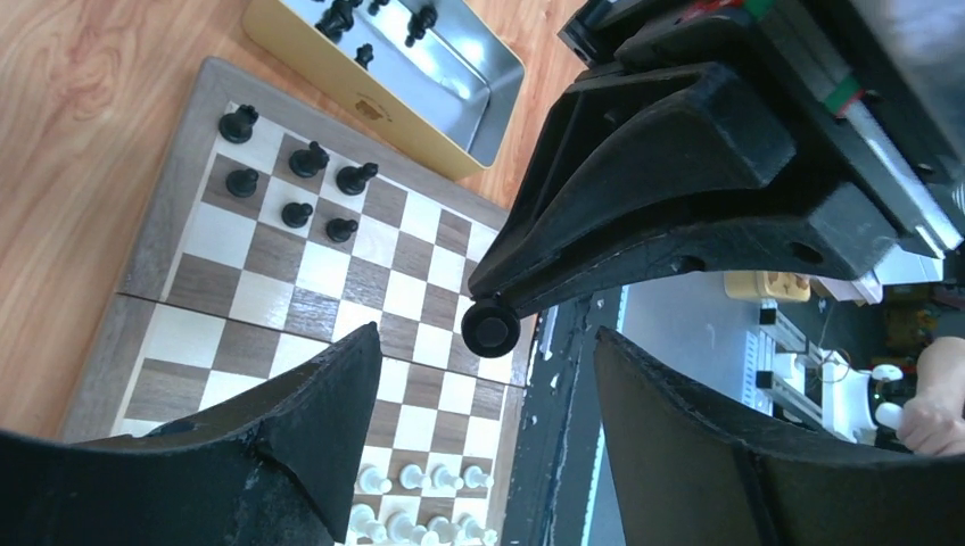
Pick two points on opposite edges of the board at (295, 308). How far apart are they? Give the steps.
Real span ≈ 28.6 cm
Edges: (135, 247), (521, 395)
Span in the image = sqrt((521 - 135)^2 + (395 - 247)^2) = 413 px
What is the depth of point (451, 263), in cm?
37.8
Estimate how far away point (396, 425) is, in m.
0.333
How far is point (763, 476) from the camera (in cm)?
5.9
